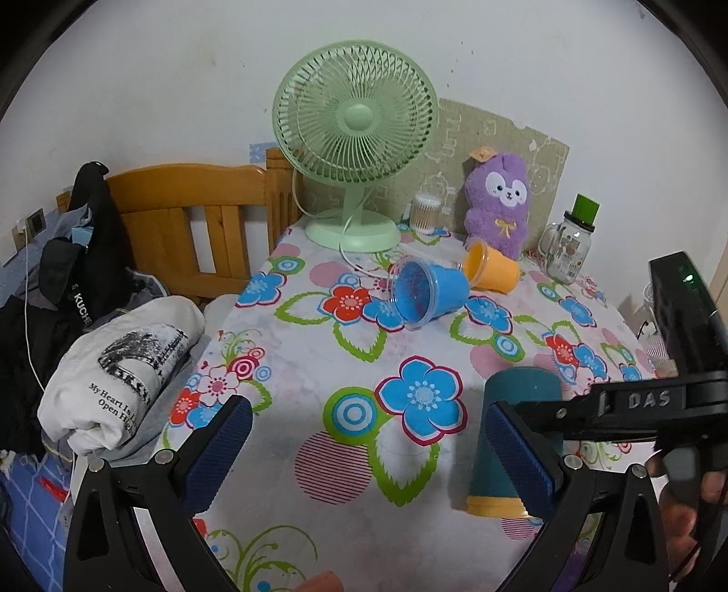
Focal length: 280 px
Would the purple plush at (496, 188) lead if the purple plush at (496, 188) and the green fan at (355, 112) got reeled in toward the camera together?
no
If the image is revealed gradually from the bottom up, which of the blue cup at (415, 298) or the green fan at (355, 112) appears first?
the blue cup
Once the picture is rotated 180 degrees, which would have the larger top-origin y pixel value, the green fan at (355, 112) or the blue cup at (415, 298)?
the green fan
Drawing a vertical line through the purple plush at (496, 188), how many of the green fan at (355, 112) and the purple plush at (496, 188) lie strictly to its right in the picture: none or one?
none
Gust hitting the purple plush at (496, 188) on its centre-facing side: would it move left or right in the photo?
right
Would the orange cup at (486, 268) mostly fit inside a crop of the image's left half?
no
